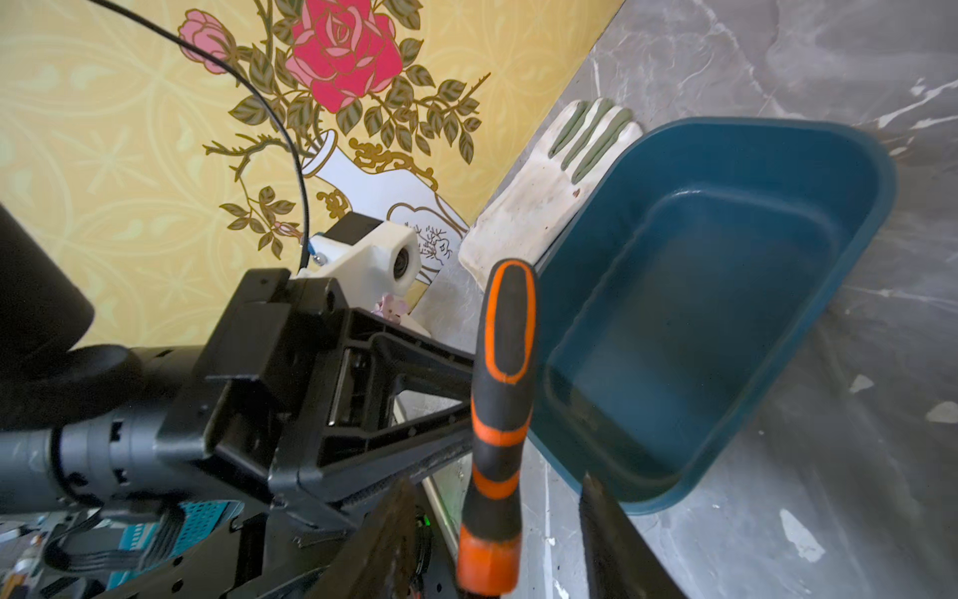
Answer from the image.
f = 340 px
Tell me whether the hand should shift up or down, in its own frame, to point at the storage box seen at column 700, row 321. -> Down
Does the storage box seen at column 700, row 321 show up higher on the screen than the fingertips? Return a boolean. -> True
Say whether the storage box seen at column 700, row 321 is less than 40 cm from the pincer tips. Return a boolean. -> True
